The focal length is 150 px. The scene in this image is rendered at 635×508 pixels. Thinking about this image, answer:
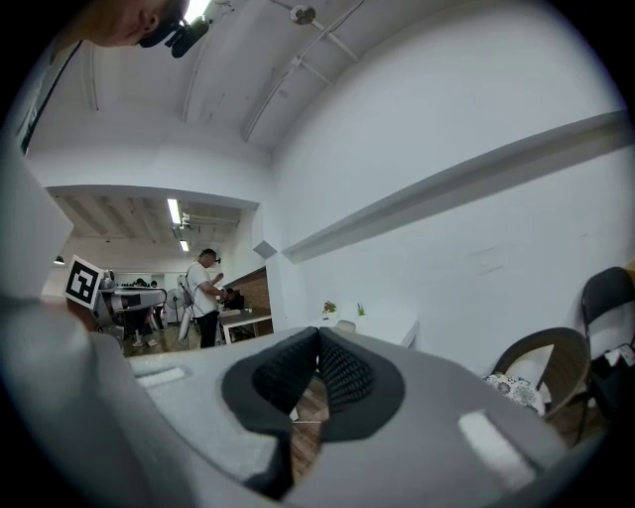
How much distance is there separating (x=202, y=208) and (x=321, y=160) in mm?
3990

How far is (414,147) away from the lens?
2.181ft

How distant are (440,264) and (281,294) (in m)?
1.507

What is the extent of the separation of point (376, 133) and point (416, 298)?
3.692ft

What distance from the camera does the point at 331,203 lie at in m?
1.139

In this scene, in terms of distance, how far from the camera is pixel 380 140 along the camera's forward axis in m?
0.818

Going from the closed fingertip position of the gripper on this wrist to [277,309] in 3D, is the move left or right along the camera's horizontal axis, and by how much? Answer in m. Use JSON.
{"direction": "left", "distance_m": 0.495}

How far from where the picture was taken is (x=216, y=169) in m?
1.518

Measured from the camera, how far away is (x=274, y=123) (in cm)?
164.6

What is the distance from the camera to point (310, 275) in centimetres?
157.4

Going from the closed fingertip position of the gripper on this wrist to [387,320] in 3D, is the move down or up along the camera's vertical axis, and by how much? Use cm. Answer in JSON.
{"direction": "down", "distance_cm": 38.9}

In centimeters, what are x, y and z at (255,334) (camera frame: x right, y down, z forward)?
(-133.5, 174.3, 280.7)

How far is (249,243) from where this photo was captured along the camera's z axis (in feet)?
9.529

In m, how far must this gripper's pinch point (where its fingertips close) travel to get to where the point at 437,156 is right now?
0.964

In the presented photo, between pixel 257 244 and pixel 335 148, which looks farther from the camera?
pixel 257 244

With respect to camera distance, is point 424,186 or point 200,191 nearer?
point 424,186

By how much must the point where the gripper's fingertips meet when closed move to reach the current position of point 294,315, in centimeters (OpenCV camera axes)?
(-26.9, 65.3, 150.5)

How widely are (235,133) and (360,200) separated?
2308mm

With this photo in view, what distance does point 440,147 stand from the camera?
56.1cm

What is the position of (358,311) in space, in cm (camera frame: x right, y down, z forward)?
(31.6, 46.0, 111.4)

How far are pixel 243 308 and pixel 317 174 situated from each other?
3.412 m

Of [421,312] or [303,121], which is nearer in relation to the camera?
[421,312]

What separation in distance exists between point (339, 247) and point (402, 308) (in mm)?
684

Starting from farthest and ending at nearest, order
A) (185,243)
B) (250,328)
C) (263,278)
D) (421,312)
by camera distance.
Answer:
(185,243), (250,328), (263,278), (421,312)

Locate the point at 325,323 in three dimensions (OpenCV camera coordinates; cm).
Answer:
(6.0, 57.6, 114.1)

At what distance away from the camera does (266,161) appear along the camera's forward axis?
6.679 feet

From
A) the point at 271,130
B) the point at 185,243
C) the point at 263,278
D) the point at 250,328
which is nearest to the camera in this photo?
the point at 271,130
